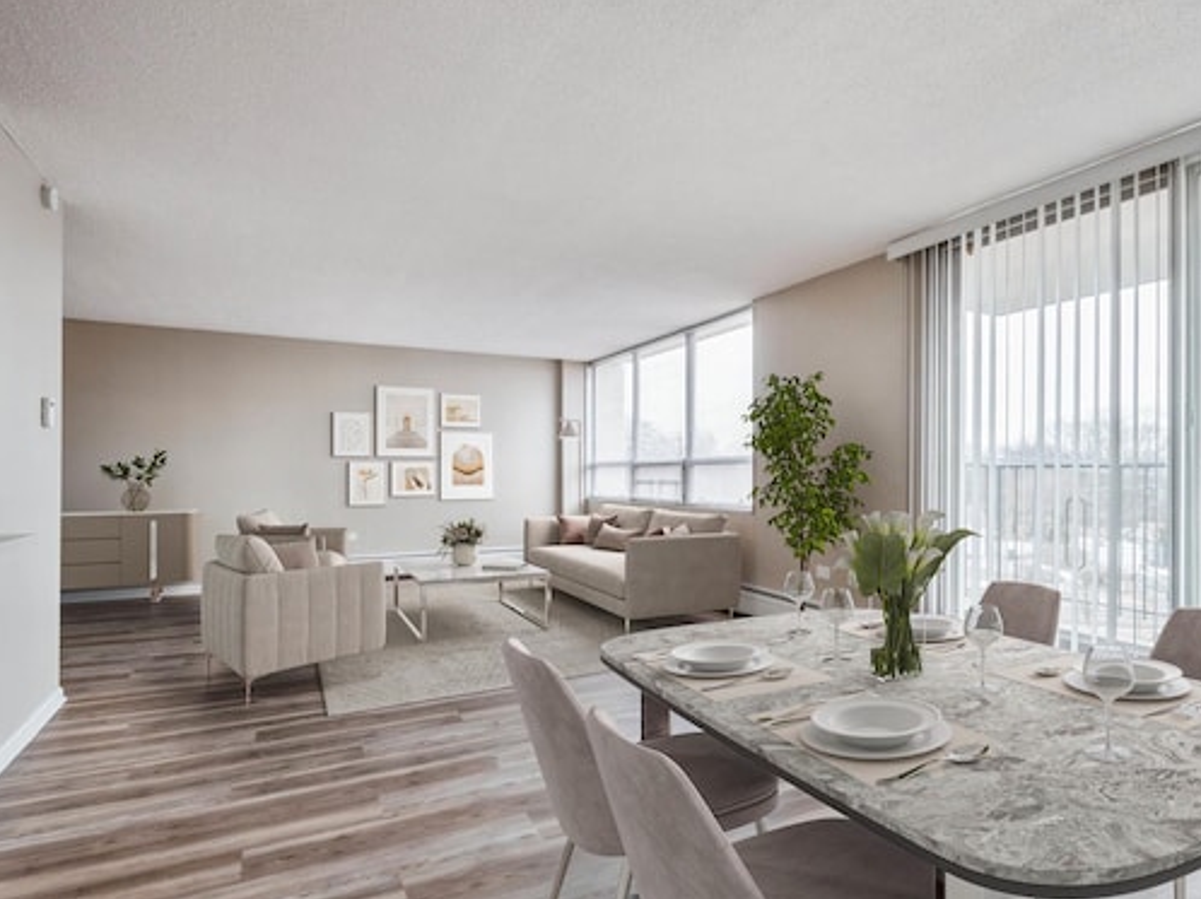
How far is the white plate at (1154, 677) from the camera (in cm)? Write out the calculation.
Opposite edges: (1133, 675), (1183, 675)
Real size ~ 11.1 cm
Apparent size = 1183 - 1133 = 50 px
Focal length ~ 710 px
Depth = focal length * real size / apparent size = 710 * 11.1 / 50 = 157.6 cm
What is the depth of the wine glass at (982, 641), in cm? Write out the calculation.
Opposite edges: (983, 601), (983, 691)
Real size ~ 19.4 cm
Apparent size = 691 - 601 = 90 px
Depth = focal length * real size / apparent size = 710 * 19.4 / 90 = 153.0 cm
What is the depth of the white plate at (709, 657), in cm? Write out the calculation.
Opposite edges: (670, 656), (758, 656)
Real size ~ 22.5 cm
Apparent size = 758 - 670 = 88 px
Depth = focal length * real size / apparent size = 710 * 22.5 / 88 = 181.5 cm
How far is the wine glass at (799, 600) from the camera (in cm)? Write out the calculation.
Opposite edges: (809, 571), (792, 631)
Real size ~ 18.3 cm
Apparent size = sqrt((809 - 792)**2 + (631 - 571)**2) = 62 px
Depth = focal length * real size / apparent size = 710 * 18.3 / 62 = 209.6 cm
